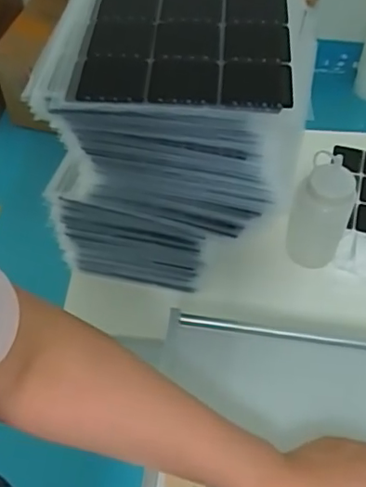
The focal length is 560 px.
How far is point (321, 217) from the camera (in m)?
0.738
